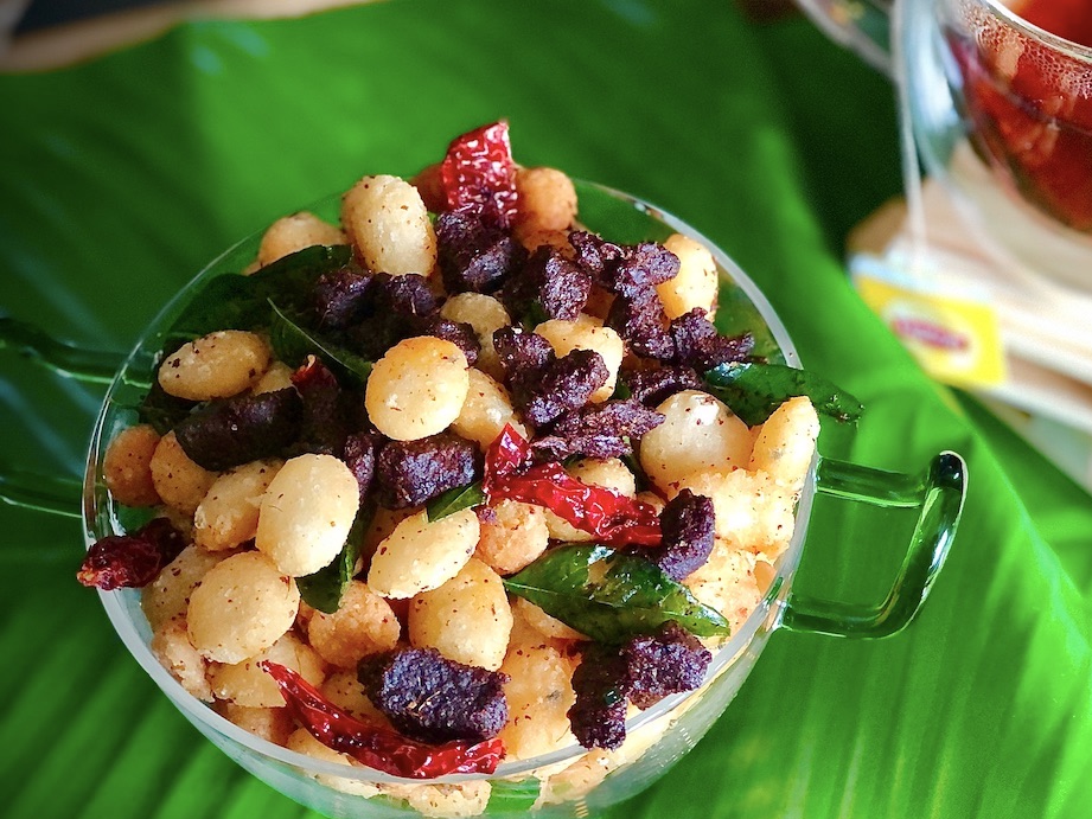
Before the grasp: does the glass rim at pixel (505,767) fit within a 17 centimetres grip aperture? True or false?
True.
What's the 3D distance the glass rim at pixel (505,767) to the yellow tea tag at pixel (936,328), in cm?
14.1 centimetres.
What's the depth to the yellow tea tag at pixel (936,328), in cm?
34.5 centimetres.
